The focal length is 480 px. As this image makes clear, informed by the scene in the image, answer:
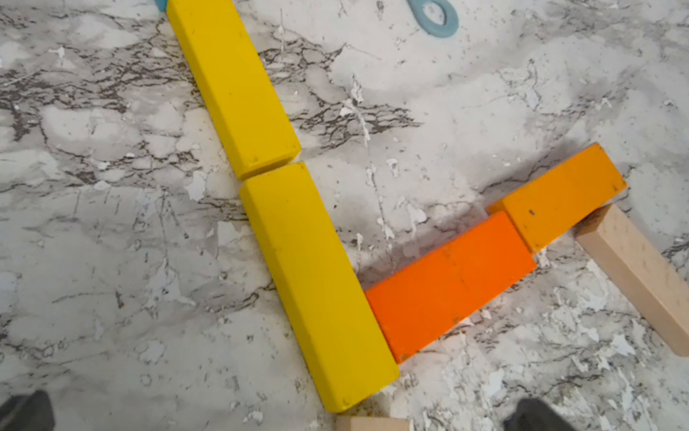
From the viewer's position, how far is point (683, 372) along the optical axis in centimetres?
29.0

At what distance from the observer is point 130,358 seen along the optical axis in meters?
0.175

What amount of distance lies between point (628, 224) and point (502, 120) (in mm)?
80

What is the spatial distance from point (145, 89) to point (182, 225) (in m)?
0.062

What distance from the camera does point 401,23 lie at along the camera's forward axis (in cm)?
28.4

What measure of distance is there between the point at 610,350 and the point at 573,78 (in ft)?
0.519

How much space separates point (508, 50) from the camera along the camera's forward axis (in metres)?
0.315

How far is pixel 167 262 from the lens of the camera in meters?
0.189

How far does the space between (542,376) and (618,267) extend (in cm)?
7.3

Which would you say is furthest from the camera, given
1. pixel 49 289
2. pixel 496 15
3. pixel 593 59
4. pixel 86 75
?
pixel 593 59

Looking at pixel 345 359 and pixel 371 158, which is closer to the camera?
pixel 345 359

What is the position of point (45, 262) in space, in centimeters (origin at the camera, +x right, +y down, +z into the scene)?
(-11.2, 1.7, 16.9)

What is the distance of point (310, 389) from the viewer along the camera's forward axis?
201 mm

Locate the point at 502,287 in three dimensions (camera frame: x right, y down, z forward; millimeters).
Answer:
(69, 29, 237)

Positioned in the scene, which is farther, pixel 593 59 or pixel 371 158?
pixel 593 59

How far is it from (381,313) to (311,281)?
0.107 ft

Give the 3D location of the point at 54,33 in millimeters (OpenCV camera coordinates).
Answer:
(-131, -76, 192)

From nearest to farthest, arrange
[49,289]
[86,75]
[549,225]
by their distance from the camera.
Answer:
1. [49,289]
2. [86,75]
3. [549,225]

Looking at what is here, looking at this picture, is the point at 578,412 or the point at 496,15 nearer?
the point at 578,412

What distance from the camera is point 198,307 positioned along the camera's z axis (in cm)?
19.0

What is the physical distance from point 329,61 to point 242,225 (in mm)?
101

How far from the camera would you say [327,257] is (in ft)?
0.664

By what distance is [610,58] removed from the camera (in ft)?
1.166
